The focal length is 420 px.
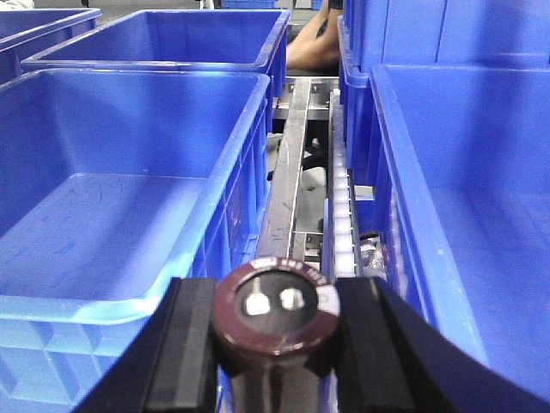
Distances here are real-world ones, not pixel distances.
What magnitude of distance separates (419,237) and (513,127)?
0.400 meters

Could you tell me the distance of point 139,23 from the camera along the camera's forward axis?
91.9 centimetres

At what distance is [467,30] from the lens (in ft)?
1.724

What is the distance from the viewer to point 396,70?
21.64 inches

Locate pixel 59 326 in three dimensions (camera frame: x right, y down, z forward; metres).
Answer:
(-0.105, 0.064, 0.214)

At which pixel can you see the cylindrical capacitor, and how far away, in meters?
(277, 311), 0.096 meters

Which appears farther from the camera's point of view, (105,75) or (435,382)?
(105,75)

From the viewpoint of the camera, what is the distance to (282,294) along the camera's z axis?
0.100m

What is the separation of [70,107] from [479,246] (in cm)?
57.0

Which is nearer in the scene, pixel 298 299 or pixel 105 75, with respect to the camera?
pixel 298 299

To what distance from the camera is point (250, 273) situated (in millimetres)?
106

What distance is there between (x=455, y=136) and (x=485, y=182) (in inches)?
3.27

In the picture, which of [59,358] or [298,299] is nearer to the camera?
[298,299]

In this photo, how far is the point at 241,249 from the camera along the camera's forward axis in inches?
18.04

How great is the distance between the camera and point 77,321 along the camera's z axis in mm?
201

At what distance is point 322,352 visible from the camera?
0.091 meters

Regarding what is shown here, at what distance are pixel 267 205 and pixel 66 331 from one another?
0.365 metres

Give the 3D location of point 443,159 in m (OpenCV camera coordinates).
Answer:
(0.233, -0.049, 0.596)
